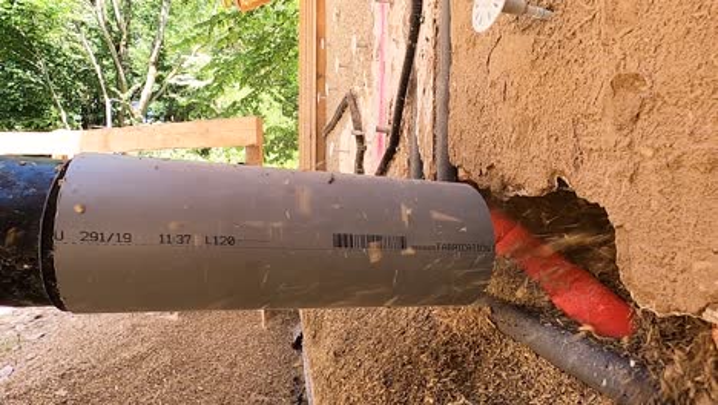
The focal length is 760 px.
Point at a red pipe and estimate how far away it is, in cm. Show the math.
Pixel: (563, 279)
Edges: (491, 220), (631, 333)
Span in the image = sqrt((631 - 491)^2 + (333 - 220)^2) = 180 px
True span: about 18.8 cm
Distance from the camera = focal length * true span / span in the image = 760 * 18.8 / 180 = 79.4 cm
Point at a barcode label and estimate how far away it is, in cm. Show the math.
Pixel: (368, 241)
Edges: (333, 238), (405, 243)
Span in the image = sqrt((405 - 333)^2 + (243 - 238)^2) = 72 px
True span: about 6.3 cm
Distance from the camera = focal length * true span / span in the image = 760 * 6.3 / 72 = 66.5 cm
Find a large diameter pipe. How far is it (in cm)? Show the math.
Pixel: (263, 238)
Edges: (54, 232), (493, 244)
Span in the image = sqrt((493 - 54)^2 + (244 - 232)^2) = 439 px
True span: about 37.1 cm
Distance from the camera = focal length * true span / span in the image = 760 * 37.1 / 439 = 64.2 cm
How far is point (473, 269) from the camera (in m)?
0.712
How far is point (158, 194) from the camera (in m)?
0.612
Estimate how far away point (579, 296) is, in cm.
77.2
